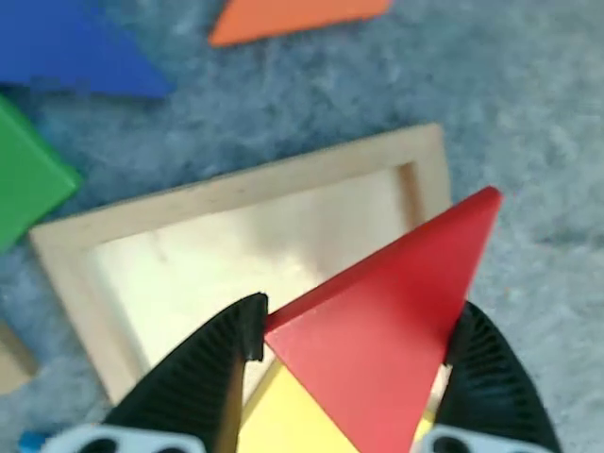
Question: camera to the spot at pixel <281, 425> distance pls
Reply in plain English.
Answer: The estimated depth of the spot at pixel <281, 425> from the camera is 14.6cm.

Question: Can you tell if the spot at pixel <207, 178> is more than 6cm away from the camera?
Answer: yes

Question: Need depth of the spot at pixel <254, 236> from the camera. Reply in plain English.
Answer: The estimated depth of the spot at pixel <254, 236> from the camera is 13.4cm.

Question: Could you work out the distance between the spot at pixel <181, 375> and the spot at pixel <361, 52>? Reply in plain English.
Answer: The distance from the spot at pixel <181, 375> to the spot at pixel <361, 52> is 9.9cm.

